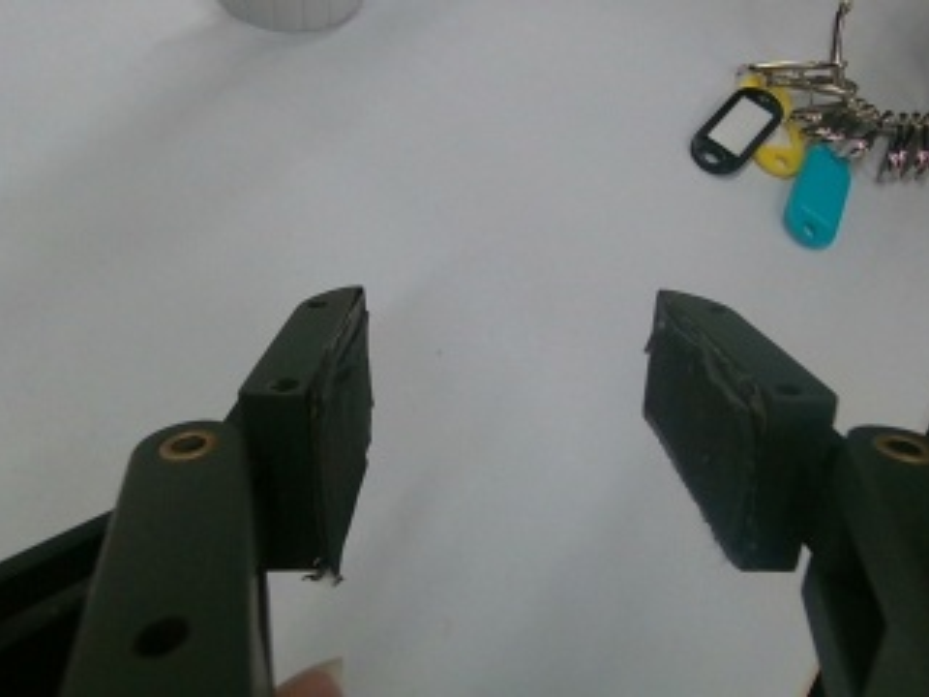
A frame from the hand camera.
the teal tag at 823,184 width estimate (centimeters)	2.0
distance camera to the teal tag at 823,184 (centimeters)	23.9
